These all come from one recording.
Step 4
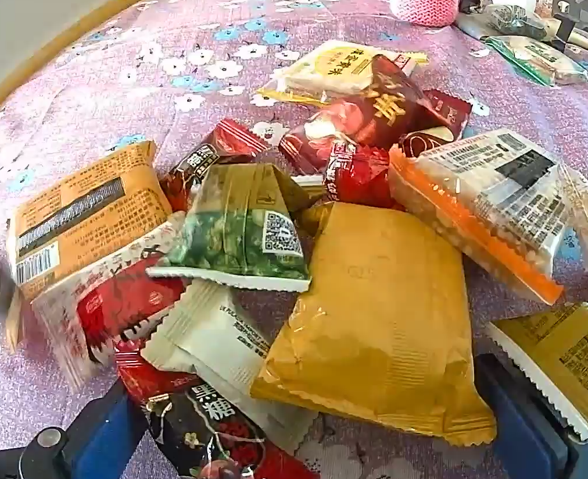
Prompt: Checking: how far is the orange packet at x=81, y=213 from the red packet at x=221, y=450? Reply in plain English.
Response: The segment joining the orange packet at x=81, y=213 and the red packet at x=221, y=450 has a length of 4.5in.

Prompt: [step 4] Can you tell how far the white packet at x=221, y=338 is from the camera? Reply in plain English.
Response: From where the picture was taken, the white packet at x=221, y=338 is about 3.8in away.

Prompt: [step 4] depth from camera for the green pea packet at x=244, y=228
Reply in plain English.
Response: From where the picture was taken, the green pea packet at x=244, y=228 is about 4.2in away.

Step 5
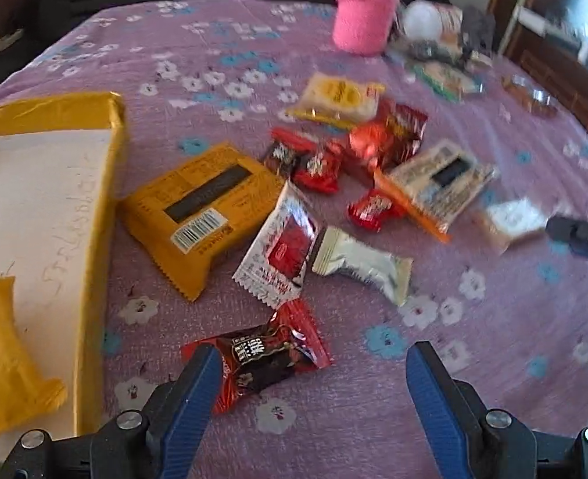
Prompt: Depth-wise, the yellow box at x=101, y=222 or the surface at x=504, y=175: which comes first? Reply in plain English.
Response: In the comparison between the yellow box at x=101, y=222 and the surface at x=504, y=175, the closer to the camera is the yellow box at x=101, y=222.

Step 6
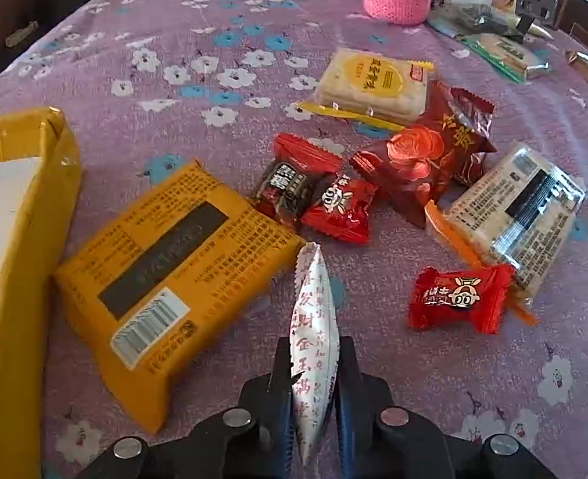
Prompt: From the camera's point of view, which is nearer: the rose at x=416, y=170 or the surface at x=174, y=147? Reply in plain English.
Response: Of the rose at x=416, y=170 and the surface at x=174, y=147, the one in front from the camera's view is the rose at x=416, y=170.

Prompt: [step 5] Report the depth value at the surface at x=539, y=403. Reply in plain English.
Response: The scene depth at the surface at x=539, y=403 is 6.2in.

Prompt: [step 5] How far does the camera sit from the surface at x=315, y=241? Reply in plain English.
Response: The z-distance from the camera to the surface at x=315, y=241 is 8.5in.

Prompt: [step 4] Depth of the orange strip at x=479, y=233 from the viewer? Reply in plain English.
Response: Measured from the camera, the orange strip at x=479, y=233 is 3.7in away.

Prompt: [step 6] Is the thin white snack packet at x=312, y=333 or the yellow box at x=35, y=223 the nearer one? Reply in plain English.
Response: For the thin white snack packet at x=312, y=333 versus the yellow box at x=35, y=223, closer to the camera is the thin white snack packet.

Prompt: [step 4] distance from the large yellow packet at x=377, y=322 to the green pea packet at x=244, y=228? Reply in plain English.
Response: The large yellow packet at x=377, y=322 and the green pea packet at x=244, y=228 are 1.8in apart.

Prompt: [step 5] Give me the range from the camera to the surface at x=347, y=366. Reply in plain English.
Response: The depth of the surface at x=347, y=366 is 6.6in.

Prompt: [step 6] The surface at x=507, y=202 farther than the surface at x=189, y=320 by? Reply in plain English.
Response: Compared with the surface at x=189, y=320, the surface at x=507, y=202 is farther from the lens by 1.5in.

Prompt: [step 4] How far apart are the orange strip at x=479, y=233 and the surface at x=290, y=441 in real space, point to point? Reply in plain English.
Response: The distance separating the orange strip at x=479, y=233 and the surface at x=290, y=441 is roughly 3.2in.

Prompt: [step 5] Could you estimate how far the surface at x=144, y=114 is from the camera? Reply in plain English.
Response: The surface at x=144, y=114 sits 11.1in from the camera.

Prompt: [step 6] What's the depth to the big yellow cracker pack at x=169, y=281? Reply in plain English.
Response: The camera is separated from the big yellow cracker pack at x=169, y=281 by 4.9in.

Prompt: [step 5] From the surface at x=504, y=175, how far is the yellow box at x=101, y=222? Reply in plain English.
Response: The distance from the surface at x=504, y=175 to the yellow box at x=101, y=222 is 13.5in.

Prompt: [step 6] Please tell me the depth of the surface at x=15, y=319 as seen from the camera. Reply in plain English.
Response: The depth of the surface at x=15, y=319 is 3.9in.

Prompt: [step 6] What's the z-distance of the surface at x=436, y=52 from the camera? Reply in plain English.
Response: From the lens, the surface at x=436, y=52 is about 11.3in away.

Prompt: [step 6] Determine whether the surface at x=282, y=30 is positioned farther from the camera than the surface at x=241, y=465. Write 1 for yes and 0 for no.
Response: 1

